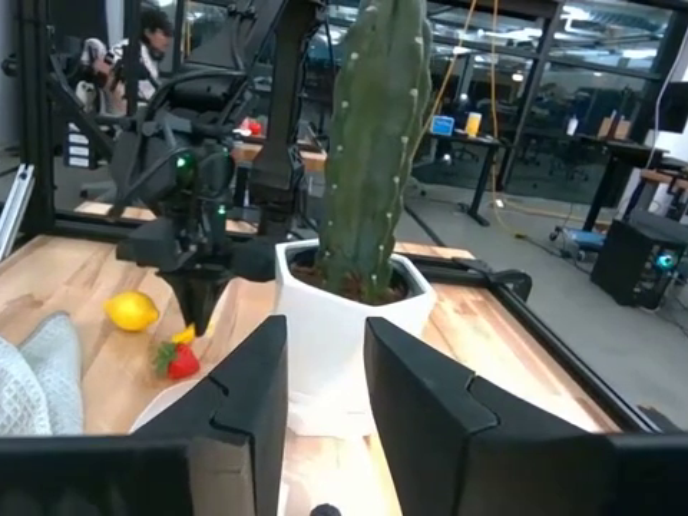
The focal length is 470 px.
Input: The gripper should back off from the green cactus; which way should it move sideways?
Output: Left
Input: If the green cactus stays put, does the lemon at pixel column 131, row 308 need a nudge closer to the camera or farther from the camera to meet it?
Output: Closer
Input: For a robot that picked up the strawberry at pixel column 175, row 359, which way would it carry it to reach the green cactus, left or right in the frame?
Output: Right
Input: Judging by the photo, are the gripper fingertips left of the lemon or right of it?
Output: Right
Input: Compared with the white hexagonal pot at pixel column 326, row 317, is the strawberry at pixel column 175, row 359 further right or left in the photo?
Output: Left
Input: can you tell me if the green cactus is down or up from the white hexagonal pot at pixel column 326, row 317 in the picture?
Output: Up
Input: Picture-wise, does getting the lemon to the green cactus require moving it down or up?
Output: Up
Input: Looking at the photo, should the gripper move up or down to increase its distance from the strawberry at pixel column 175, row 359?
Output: Up
